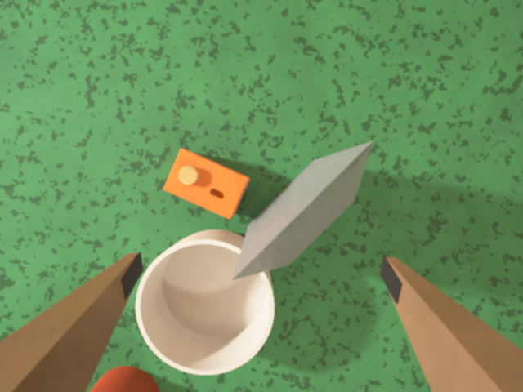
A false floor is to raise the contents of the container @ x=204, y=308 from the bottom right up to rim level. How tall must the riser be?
5.6 cm
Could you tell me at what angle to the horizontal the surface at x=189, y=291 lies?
0°
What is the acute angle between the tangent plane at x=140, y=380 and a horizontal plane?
90°
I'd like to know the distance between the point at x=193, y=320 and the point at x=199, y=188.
14.3 cm
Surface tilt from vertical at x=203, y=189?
90°
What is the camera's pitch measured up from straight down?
3°
